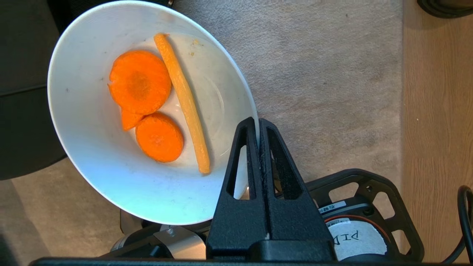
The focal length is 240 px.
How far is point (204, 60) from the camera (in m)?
0.15
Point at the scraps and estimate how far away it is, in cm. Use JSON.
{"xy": [140, 82], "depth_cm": 15.1}
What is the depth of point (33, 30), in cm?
32.8
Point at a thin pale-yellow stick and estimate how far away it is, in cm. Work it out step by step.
Location: (183, 99)
Endpoints: (162, 33), (209, 172)
Apparent size = √((209 − 162)² + (172 − 33)²) = 147 px
True size ≈ 9.5 cm
Distance from the camera = focal length × true size / apparent size = 240 × 9.5 / 147 = 15.5 cm
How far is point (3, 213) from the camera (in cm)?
102.7
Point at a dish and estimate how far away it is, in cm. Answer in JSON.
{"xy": [92, 147], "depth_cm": 15.2}
